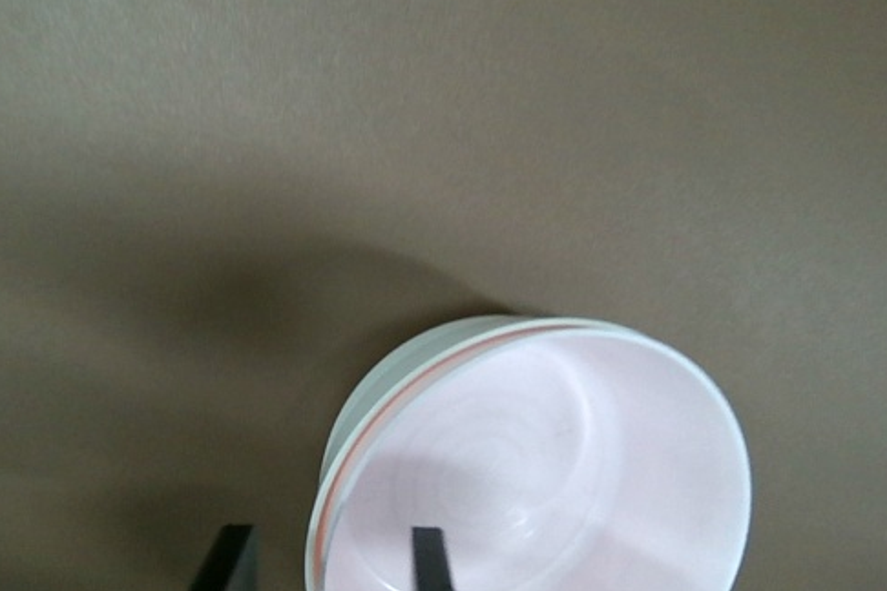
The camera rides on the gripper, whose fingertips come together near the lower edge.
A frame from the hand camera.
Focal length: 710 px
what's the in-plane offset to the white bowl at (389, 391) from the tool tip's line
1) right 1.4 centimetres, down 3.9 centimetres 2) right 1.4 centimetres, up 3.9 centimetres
2
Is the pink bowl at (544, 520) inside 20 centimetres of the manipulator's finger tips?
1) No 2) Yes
2
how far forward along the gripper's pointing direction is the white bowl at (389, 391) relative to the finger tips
1.2 centimetres
